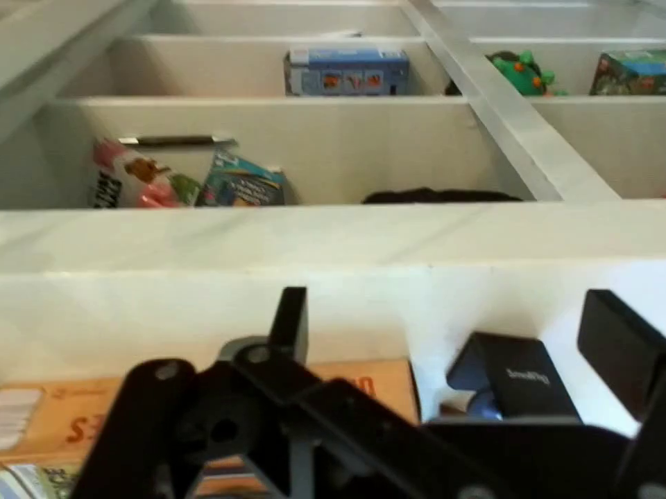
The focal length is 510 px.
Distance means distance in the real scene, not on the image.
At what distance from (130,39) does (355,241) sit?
69.2 centimetres

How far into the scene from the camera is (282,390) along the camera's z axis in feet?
0.330

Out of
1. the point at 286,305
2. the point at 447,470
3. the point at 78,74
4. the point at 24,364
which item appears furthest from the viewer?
the point at 78,74

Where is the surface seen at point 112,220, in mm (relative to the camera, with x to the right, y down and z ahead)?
(-133, -17, 311)

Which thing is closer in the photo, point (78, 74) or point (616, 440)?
point (616, 440)

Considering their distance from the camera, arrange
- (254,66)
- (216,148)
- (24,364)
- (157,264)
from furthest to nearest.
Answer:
(254,66)
(216,148)
(24,364)
(157,264)

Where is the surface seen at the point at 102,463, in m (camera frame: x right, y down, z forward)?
(-0.037, 0.035, 0.084)

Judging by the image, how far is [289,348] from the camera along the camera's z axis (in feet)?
0.408

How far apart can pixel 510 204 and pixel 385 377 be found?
13.8 cm

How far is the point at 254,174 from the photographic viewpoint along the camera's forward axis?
62.1 centimetres

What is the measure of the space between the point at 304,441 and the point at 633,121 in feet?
2.329

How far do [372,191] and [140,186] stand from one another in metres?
0.290

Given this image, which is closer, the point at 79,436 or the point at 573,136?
the point at 79,436

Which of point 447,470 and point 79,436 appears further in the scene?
point 79,436

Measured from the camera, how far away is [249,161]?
0.646m

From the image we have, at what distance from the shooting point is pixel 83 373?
1.031 ft

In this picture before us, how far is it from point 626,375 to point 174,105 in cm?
57.8

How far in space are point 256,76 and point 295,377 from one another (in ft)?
2.670

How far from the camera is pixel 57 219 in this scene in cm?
31.2

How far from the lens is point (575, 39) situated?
85.9 cm

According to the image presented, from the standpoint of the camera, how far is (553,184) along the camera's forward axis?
0.391 meters

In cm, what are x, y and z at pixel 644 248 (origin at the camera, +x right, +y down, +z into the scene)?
(18.0, -0.1, 29.0)

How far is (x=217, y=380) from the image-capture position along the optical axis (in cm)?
11.4
